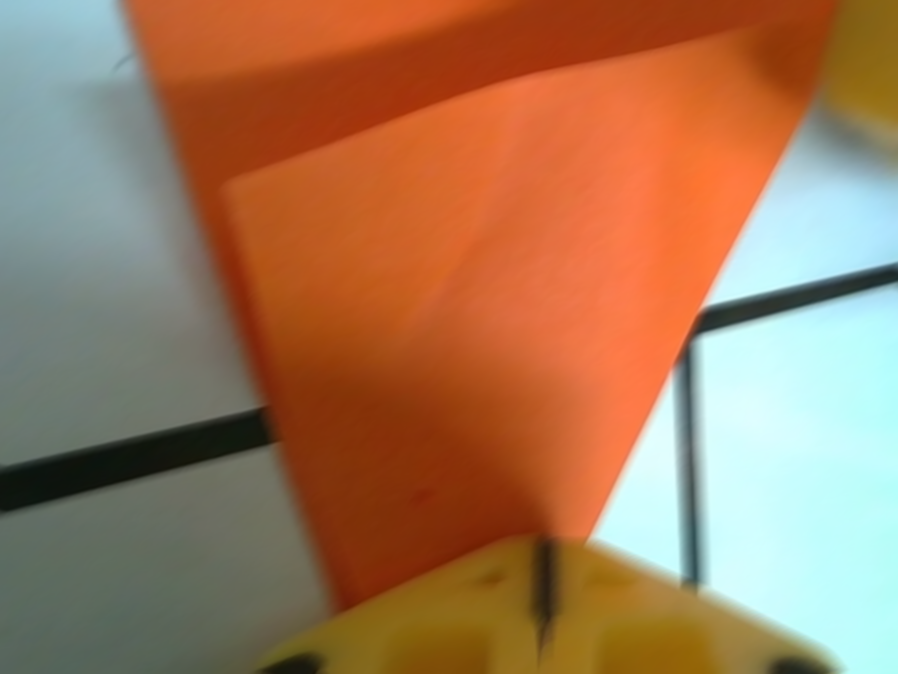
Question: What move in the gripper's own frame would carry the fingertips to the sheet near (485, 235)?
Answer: 7 mm to the left; 44 mm up; 7 mm forward

